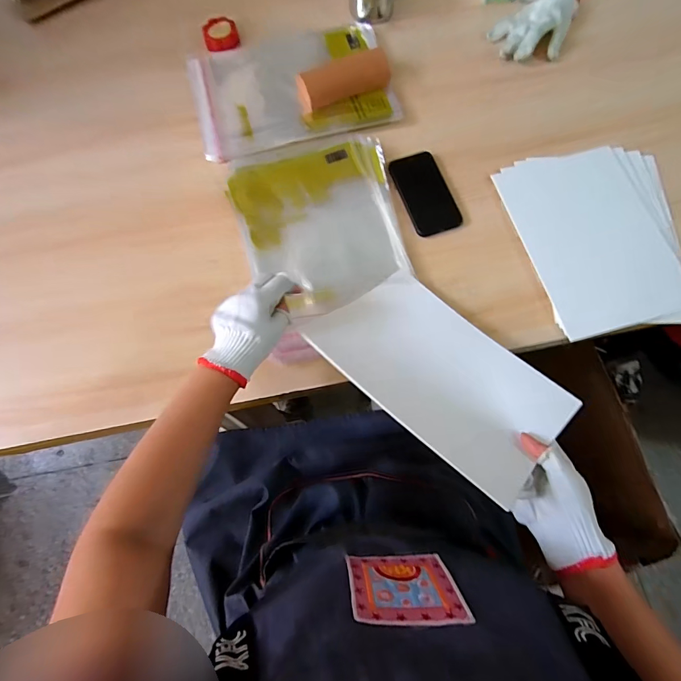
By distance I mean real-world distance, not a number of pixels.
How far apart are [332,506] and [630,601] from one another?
0.33 metres

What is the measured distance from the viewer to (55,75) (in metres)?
0.76

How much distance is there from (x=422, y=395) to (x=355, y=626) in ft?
1.02

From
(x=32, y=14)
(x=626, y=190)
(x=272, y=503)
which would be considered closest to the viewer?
(x=272, y=503)

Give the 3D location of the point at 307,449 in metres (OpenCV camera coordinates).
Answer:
(-0.047, 0.158, 0.547)

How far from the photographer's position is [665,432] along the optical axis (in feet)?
4.19

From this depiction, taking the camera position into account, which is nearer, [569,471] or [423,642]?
[423,642]

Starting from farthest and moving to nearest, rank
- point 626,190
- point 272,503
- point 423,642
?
point 626,190, point 272,503, point 423,642

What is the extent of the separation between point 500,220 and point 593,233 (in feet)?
0.63

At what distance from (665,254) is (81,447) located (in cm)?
162.2

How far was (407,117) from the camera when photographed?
65.3 cm

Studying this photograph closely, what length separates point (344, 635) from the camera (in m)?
0.23

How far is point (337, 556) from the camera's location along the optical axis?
327mm

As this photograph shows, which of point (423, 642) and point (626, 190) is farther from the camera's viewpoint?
point (626, 190)

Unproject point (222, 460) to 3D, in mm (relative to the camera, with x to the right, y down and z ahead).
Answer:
(-181, 185, 584)

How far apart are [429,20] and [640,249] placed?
0.58 meters

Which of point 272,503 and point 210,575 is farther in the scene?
point 272,503

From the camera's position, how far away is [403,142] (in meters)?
0.64

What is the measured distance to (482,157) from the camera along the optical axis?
626 millimetres

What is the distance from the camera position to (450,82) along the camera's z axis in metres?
0.68

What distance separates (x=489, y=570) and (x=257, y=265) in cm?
47.5

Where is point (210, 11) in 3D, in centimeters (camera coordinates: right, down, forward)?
(-26.4, -66.9, 77.1)

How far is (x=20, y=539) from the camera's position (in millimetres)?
1289
